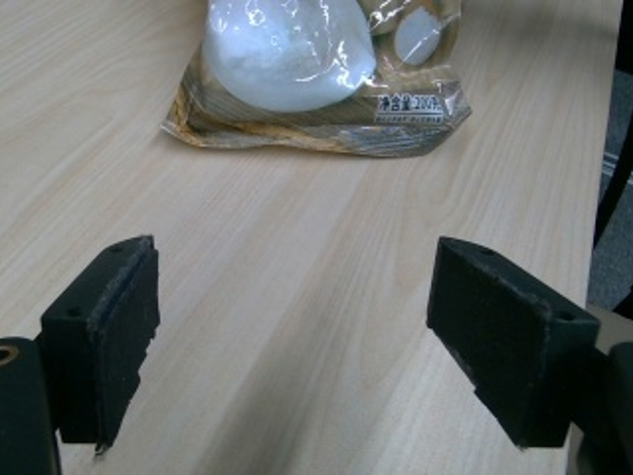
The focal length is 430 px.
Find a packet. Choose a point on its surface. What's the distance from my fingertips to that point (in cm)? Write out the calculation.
Where the fingertips would meet: at (293, 266), depth ≈ 11.4 cm
Packet: at (331, 68), depth ≈ 19.5 cm
Forward = object depth - fingertip depth = 19.5 - 11.4 = 8.1 cm
Right of the fingertips ≈ 2.4 cm
Down from the fingertips ≈ -8.4 cm
Distance = √(forward² + right² + down²) = √(8.1² + 2.4² + (-8.4)²) = 11.9 cm
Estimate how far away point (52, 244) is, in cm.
17.5
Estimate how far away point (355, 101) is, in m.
0.199
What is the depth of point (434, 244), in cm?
18.6
